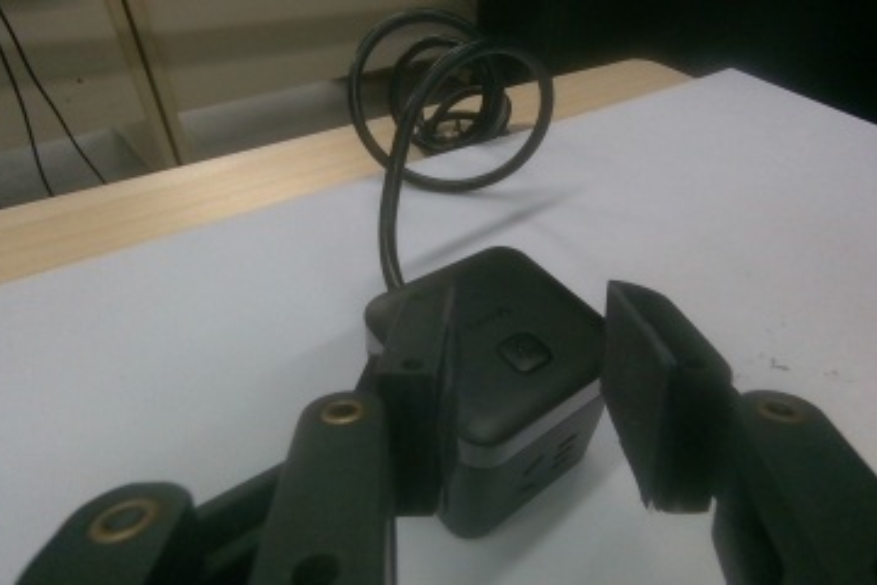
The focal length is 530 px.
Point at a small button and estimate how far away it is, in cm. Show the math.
Location: (524, 352)
Edge pixels: (509, 336), (540, 367)
Size in pixels = sqrt((540 - 509)^2 + (367 - 336)^2) = 44 px
Actual size ≈ 1.2 cm
Depth = focal length * actual size / size in pixels = 530 * 1.2 / 44 = 14.5 cm
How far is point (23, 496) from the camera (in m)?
0.160
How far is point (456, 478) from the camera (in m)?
0.141
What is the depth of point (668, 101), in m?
0.430
